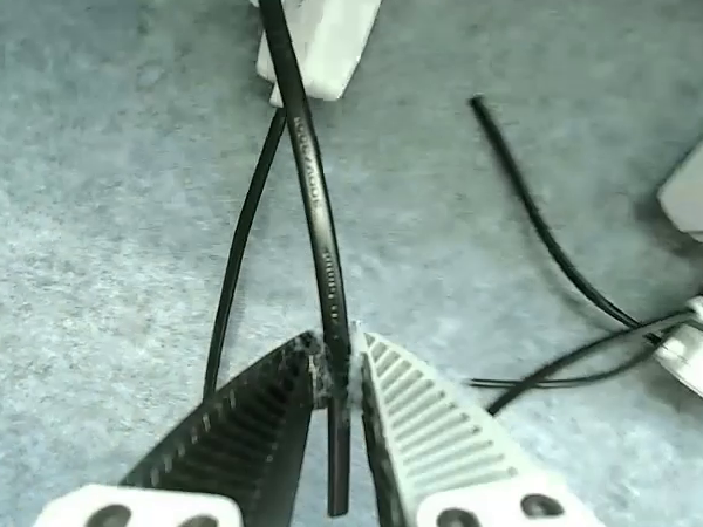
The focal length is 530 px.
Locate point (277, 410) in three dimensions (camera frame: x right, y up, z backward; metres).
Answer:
(-0.014, -0.028, -0.102)

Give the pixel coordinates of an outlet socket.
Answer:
(327, 34)

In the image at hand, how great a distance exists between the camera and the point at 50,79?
17.9cm

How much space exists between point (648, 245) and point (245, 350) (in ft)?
0.548

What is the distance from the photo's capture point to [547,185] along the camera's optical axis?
0.203 m

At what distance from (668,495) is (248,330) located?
20.6 centimetres

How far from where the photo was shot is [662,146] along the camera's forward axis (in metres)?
0.204

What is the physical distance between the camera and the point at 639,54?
19.4 centimetres

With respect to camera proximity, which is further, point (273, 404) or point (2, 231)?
point (2, 231)

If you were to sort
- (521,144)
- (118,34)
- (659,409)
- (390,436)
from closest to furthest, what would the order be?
(390,436) → (118,34) → (521,144) → (659,409)

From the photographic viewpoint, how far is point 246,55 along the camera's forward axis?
182 mm

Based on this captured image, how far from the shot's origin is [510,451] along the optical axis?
0.291 ft

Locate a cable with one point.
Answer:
(316,210)

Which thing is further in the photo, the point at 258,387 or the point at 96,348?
the point at 96,348

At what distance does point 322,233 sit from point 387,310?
0.099 m

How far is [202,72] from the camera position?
182mm

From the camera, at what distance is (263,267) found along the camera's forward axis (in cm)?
20.0

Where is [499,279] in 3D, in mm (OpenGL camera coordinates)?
(59, -6, -210)

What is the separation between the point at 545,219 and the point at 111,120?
163mm
